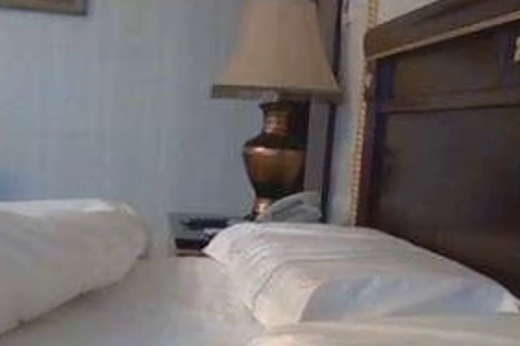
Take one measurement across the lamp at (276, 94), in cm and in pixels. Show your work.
Real size ≈ 58.4 cm
Edge pixels: (250, 0), (299, 175)
Apparent size = √((299 - 250)² + (175 - 0)²) = 182 px
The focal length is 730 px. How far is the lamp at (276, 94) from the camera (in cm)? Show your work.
Depth = focal length · real size / apparent size = 730 · 58.4 / 182 = 234.2 cm
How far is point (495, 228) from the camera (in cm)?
128.4
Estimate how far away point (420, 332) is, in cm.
79.7
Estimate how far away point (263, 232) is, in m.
1.615
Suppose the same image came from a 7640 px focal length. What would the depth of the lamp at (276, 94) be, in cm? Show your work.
Depth = focal length · real size / apparent size = 7640 · 58.4 / 182 = 2451.5 cm
